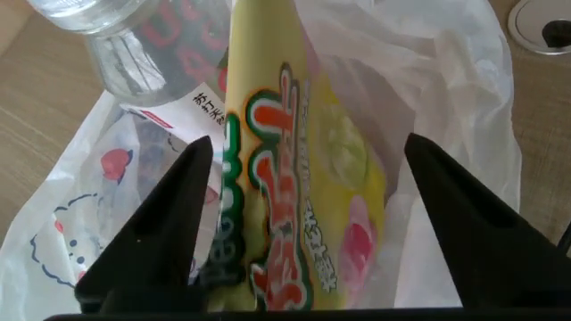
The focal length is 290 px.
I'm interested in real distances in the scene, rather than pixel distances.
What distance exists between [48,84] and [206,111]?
36.0 cm

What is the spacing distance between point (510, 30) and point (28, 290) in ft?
1.262

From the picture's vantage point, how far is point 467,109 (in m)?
0.126

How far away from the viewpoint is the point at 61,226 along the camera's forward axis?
183 mm

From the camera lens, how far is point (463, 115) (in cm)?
12.8

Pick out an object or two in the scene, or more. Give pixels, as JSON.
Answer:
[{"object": "yellow-labelled bottle", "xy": [294, 178]}]

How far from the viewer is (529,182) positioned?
200 millimetres

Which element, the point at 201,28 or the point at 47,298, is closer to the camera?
the point at 201,28

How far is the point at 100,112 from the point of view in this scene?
0.631ft

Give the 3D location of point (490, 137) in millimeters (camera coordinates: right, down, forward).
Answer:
(87, -9, 123)

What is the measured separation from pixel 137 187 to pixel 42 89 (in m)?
0.261

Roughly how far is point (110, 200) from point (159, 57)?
5.76 inches

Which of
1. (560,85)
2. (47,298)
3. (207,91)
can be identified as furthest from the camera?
(560,85)

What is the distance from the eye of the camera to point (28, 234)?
176mm

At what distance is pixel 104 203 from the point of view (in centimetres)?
19.8

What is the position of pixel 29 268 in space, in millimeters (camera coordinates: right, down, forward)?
(-153, 66, 173)

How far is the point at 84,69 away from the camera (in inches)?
13.64
